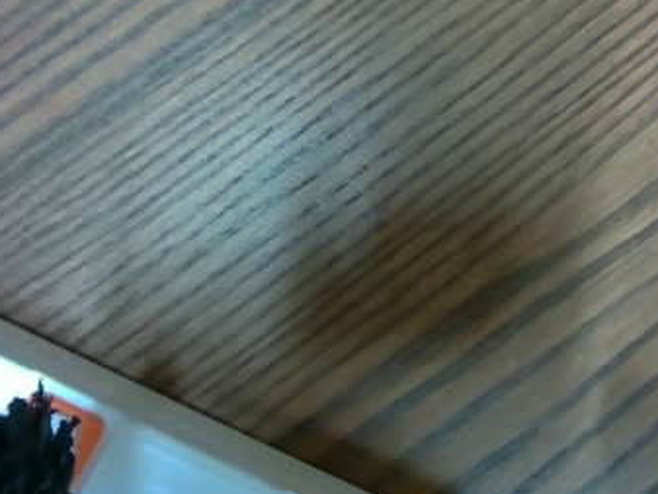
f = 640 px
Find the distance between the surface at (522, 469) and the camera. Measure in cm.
13.7
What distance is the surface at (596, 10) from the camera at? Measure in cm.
13.3
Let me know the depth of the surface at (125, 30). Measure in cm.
13.9
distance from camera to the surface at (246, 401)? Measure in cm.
14.0
